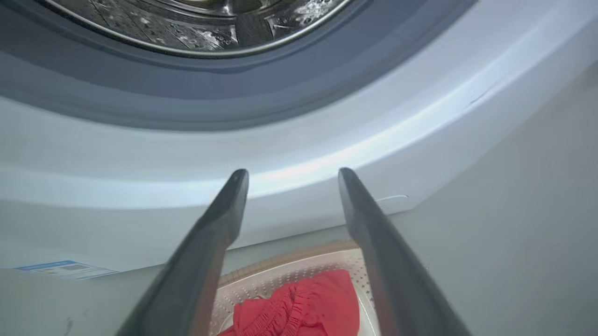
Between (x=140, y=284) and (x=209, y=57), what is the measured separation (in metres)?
0.407

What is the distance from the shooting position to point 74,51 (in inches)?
4.55

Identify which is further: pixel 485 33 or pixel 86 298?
pixel 86 298

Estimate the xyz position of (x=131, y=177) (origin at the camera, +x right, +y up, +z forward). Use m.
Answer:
(-0.147, -0.016, 0.198)

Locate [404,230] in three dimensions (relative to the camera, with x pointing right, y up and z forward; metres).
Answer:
(0.211, -0.140, 0.445)

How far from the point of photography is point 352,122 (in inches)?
8.39

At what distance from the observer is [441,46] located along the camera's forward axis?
161 millimetres

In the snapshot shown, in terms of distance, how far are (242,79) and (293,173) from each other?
0.111 m

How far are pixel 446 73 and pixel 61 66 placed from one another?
0.259m

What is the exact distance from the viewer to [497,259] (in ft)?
1.385

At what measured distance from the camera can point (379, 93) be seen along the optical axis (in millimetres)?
189

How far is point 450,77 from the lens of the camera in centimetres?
18.6

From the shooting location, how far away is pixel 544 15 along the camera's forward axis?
0.475 ft

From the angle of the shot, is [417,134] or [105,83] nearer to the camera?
[105,83]

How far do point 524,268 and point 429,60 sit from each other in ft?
1.663

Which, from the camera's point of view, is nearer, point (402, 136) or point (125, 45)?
point (125, 45)

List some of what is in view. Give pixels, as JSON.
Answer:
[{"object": "basket", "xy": [289, 273]}]

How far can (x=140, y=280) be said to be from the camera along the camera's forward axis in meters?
0.375
